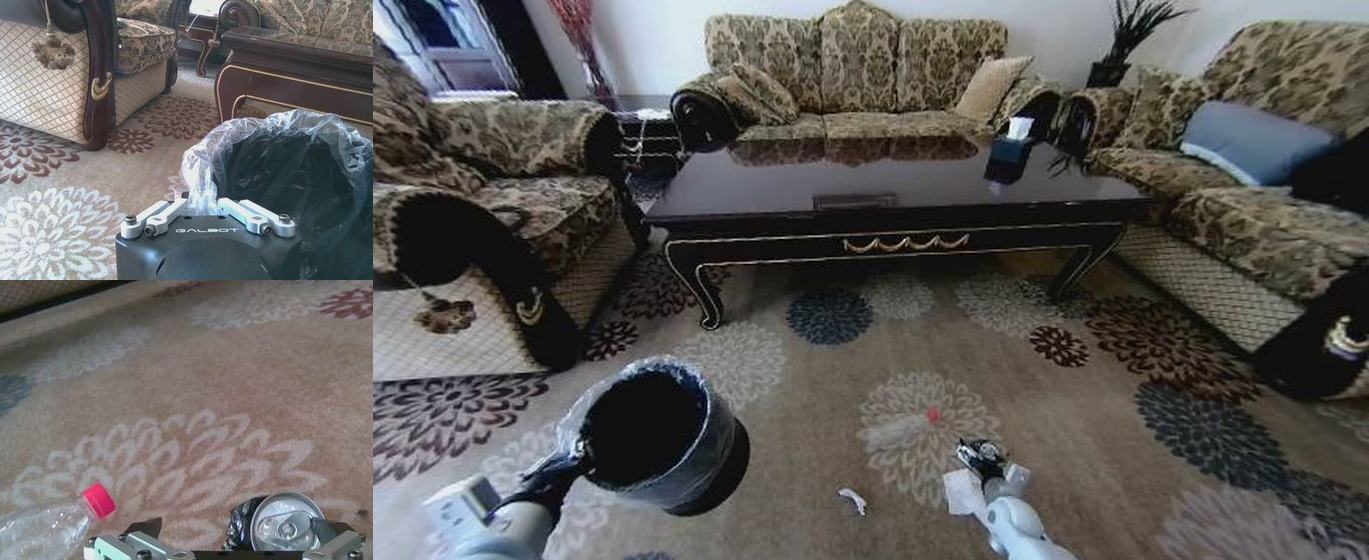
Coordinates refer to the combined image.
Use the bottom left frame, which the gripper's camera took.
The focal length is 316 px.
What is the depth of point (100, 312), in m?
1.160
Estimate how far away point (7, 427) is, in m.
0.548
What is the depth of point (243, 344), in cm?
60.2
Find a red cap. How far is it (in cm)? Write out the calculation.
Location: (98, 500)
Endpoints: (89, 487), (109, 514)
Span in the image = sqrt((109 - 89)^2 + (514 - 487)^2) = 34 px
Real span ≈ 3.1 cm
Depth = focal length * real span / span in the image = 316 * 3.1 / 34 = 28.8 cm
